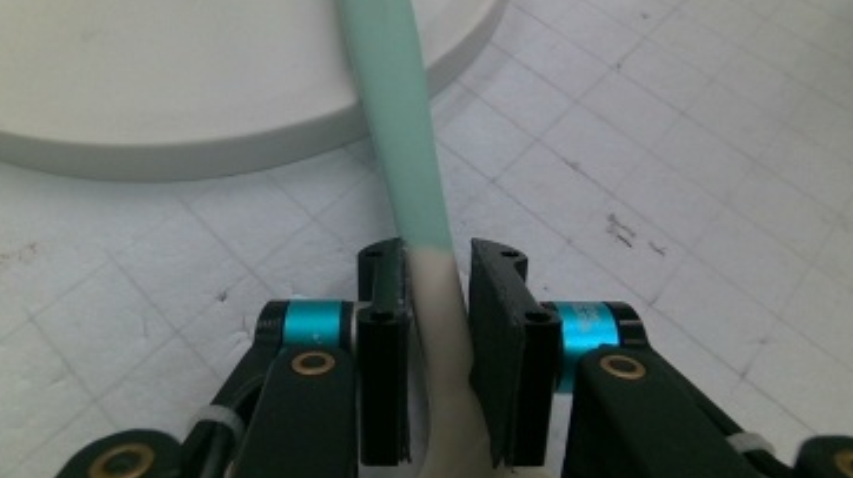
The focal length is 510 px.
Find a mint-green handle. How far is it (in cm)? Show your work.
Location: (375, 8)
Endpoints: (368, 120), (428, 107)
Span in pixels = √((428 - 368)² + (120 - 107)²) = 61 px
True span ≈ 1.4 cm
Distance = focal length · true span / span in pixels = 510 · 1.4 / 61 = 11.7 cm
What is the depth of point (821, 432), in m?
0.107
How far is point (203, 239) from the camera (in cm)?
11.6
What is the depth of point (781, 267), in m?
0.124
